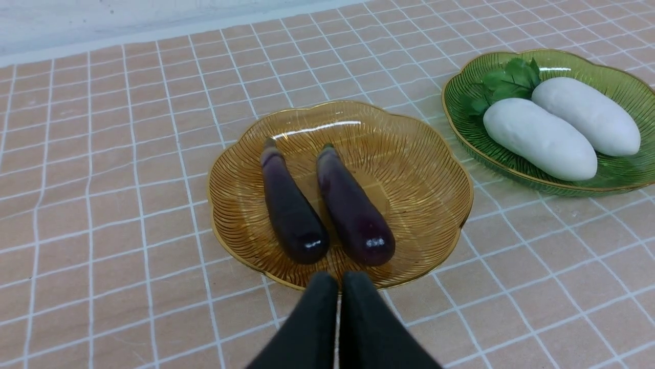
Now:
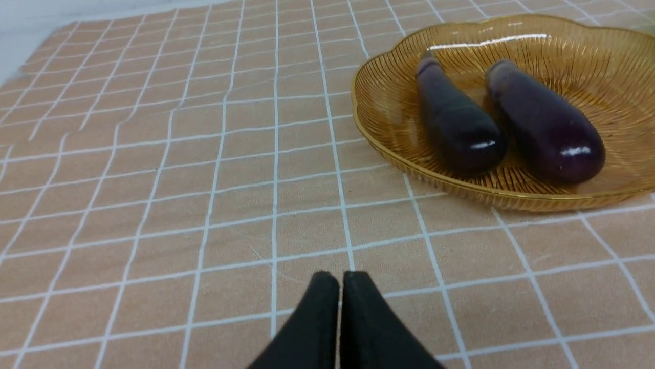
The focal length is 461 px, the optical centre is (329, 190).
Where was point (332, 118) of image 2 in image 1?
[193, 204]
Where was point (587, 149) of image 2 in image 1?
[383, 243]
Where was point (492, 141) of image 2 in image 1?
[319, 240]
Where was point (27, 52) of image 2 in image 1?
out of view
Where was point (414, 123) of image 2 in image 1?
[263, 207]
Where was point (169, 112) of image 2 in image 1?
[32, 211]
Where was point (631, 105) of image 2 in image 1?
[421, 181]
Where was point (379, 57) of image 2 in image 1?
[229, 150]
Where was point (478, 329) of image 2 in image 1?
out of view
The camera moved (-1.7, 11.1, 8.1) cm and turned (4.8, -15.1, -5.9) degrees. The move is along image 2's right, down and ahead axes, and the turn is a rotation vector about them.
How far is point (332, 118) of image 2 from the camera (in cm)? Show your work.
Same point in image 1: (193, 204)
Lens distortion: small
Corrected for the turn = (193, 204) rotated by (-4.8, 15.1, 5.9) degrees = (315, 234)
Disparity in y = 234 - 118 = 116 px
Pixels from centre = 234 - 190 = 44 px
Depth = (focal length · move down - pixels from centre · move ahead) / disparity = (461 · 11.1 - 44 · 8.1) / 116 = (5117.1 - 356.4) / 116 = 4760.7 / 116 = 41.0 cm
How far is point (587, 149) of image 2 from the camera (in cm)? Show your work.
Same point in image 1: (383, 243)
Lens distortion: small
Corrected for the turn = (383, 243) rotated by (-4.8, 15.1, 5.9) degrees = (506, 300)
Disparity in y = 300 - 149 = 151 px
Pixels from centre = 300 - 190 = 110 px
Depth = (focal length · move down - pixels from centre · move ahead) / disparity = (461 · 11.1 - 110 · 8.1) / 151 = (5117.1 - 891) / 151 = 4226.1 / 151 = 28.0 cm
